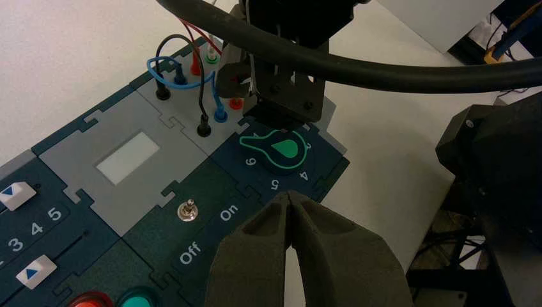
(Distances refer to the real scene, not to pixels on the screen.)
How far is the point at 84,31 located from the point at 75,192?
0.18 meters

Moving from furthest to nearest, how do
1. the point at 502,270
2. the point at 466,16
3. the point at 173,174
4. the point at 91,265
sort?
the point at 466,16 → the point at 502,270 → the point at 173,174 → the point at 91,265

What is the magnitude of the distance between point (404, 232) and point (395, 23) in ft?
1.31

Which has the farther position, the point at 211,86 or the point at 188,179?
the point at 211,86

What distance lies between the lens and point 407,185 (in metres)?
0.33

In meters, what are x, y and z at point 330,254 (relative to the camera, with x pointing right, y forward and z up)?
(0.017, 0.078, -0.028)

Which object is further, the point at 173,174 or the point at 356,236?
the point at 173,174

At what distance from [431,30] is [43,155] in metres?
0.59

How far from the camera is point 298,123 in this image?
16.5cm

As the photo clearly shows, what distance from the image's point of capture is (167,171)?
9.89 inches

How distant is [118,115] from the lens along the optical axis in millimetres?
260

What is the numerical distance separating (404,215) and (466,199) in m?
0.08

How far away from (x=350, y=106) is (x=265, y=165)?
153 mm

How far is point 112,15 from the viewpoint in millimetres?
303

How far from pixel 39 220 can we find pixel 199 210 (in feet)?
0.40

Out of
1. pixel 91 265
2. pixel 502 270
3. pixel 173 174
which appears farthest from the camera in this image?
pixel 502 270

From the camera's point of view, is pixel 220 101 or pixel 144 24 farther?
pixel 144 24

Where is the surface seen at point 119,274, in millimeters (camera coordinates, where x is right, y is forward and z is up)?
(-117, 214, -93)

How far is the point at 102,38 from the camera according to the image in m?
0.29

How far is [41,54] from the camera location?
268mm

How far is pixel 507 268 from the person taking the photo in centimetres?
28.9

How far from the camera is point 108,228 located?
0.734 feet

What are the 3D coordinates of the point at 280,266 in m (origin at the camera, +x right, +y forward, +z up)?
(0.003, 0.072, -0.029)
